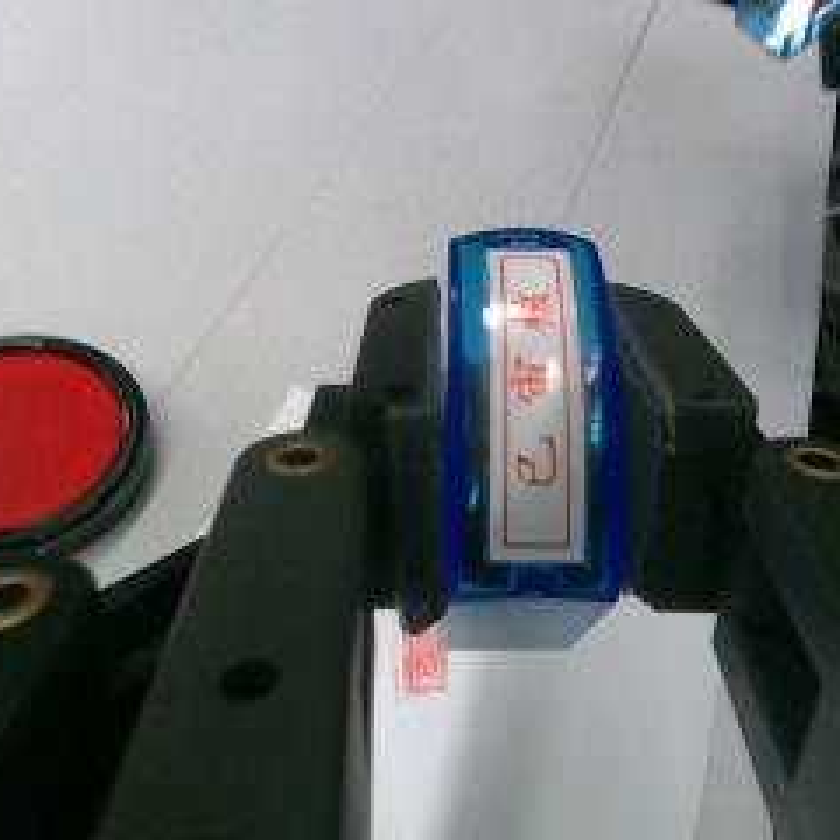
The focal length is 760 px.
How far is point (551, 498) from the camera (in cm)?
9.5
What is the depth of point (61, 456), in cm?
20.2
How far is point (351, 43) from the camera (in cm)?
34.8
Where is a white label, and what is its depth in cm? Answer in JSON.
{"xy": [533, 516], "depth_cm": 9.5}
